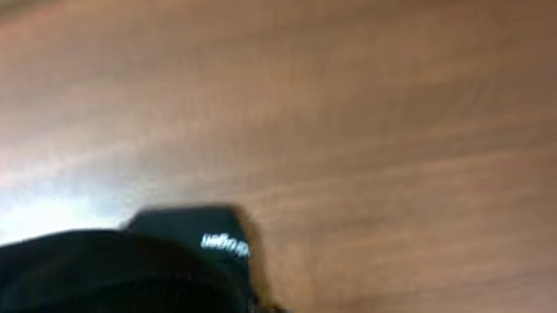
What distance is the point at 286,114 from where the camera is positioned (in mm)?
381

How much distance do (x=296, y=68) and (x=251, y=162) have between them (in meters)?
0.09

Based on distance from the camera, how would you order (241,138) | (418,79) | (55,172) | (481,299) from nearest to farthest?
(481,299), (418,79), (241,138), (55,172)

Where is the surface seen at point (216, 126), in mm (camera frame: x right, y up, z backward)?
(-54, 26, -394)

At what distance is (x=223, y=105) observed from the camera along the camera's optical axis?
0.40m

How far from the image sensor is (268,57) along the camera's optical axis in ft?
1.28

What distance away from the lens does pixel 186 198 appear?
0.39 meters

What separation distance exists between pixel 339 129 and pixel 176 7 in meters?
0.19

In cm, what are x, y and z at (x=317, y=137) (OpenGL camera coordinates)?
(3.1, 1.5, -37.3)

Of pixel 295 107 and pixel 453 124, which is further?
pixel 295 107

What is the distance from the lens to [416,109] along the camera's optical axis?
359mm

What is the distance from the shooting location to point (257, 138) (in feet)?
1.26

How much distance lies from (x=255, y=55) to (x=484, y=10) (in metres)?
0.18

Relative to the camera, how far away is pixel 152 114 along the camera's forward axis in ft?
1.34

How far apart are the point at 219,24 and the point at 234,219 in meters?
0.17

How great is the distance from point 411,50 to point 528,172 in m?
0.12

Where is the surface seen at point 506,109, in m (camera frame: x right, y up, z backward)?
(0.165, 0.034, -0.345)

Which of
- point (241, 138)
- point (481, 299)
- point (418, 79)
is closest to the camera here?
point (481, 299)

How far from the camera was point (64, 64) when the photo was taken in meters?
0.44

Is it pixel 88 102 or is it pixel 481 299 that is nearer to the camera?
pixel 481 299

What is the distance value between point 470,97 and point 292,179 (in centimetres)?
14.7

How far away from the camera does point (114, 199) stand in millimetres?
406

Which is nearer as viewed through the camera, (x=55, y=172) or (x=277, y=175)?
(x=277, y=175)
